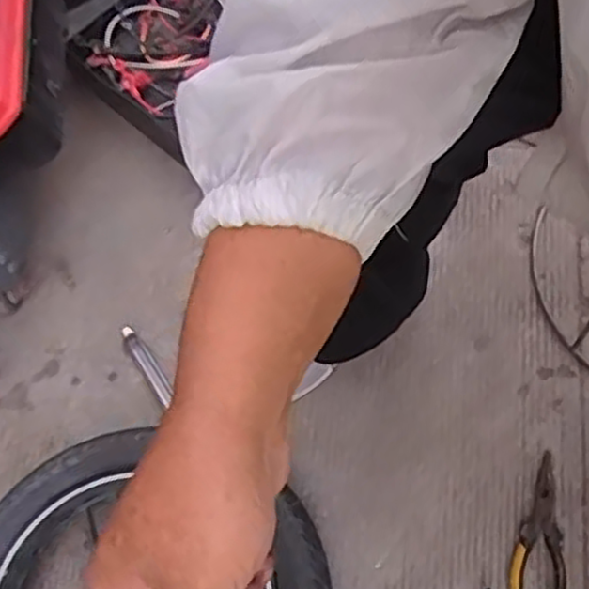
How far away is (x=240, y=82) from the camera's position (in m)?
0.28

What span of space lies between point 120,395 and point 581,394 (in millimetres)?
515

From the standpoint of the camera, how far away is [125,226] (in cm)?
93.2

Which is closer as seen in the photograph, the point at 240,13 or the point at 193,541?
the point at 193,541

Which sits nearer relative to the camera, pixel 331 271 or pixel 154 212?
pixel 331 271

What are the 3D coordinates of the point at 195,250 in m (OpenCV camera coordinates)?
(-0.121, -0.053, 0.936)

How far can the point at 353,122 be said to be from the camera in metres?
0.28

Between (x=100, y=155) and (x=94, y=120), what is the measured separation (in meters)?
0.04

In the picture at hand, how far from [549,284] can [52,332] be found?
580 millimetres

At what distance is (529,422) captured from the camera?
2.479 feet

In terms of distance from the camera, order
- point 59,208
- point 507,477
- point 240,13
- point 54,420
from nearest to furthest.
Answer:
point 240,13 < point 507,477 < point 54,420 < point 59,208

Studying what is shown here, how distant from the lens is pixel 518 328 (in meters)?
0.80

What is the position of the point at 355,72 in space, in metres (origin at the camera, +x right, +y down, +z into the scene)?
(0.023, -0.081, 0.274)

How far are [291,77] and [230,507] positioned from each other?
160 mm

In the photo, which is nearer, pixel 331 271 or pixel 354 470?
pixel 331 271

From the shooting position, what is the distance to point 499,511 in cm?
71.8

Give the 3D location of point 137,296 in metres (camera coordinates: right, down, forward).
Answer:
(-0.186, 0.005, 0.901)

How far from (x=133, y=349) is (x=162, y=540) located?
1.990ft

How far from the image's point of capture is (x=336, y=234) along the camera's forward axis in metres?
0.30

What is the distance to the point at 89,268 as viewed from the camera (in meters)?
0.91

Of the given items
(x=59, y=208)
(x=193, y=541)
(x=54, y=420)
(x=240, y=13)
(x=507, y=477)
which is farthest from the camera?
(x=59, y=208)

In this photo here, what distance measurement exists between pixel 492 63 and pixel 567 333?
21.33 inches

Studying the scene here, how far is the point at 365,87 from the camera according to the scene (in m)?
0.28
